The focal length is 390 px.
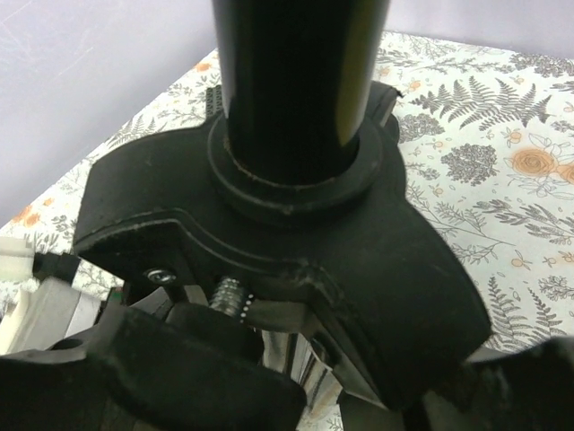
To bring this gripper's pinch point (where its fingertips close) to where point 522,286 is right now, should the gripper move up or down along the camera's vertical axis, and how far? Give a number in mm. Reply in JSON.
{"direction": "down", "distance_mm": 43}

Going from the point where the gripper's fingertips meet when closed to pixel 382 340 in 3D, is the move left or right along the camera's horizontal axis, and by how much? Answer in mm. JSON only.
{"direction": "right", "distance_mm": 24}

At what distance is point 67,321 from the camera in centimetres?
15.3

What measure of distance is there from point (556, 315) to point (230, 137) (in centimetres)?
35.7

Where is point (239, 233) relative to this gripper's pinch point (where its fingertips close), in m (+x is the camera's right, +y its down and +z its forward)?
(0.000, -0.017, -0.075)

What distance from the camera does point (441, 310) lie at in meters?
0.06

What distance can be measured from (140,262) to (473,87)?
1.773 ft

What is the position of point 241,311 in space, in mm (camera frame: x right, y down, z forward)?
(-9, 18, 74)

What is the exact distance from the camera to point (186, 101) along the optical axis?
68.1 centimetres

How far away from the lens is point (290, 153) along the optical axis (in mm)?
73

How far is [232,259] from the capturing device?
0.07m

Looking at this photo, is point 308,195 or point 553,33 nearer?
point 308,195

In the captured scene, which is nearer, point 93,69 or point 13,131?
point 13,131

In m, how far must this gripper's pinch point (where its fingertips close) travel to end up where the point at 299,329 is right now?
0.06

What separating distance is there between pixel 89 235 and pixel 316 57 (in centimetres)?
5.7

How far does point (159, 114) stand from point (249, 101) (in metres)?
0.67

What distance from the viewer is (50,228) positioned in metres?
0.57

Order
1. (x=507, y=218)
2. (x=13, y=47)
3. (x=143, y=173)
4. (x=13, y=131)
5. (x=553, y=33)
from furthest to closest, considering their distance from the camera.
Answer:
(x=13, y=131)
(x=13, y=47)
(x=553, y=33)
(x=507, y=218)
(x=143, y=173)

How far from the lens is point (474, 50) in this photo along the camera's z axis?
560 millimetres

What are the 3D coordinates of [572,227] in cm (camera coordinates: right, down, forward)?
(26.5, 1.1, 37.1)

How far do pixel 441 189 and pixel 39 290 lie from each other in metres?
0.40

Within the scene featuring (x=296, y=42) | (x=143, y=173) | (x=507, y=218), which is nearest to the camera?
(x=296, y=42)

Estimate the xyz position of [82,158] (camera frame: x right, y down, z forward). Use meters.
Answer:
(-0.386, -0.107, 0.707)

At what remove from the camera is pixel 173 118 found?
65.9 cm

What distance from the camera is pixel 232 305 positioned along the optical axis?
2.87 inches

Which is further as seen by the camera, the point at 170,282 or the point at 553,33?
the point at 553,33
